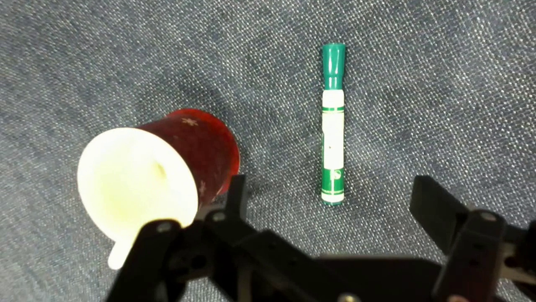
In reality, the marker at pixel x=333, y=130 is 1.8 cm wide.
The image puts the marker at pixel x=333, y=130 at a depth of 24.8 cm.
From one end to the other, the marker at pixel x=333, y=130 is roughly 13.3 cm.
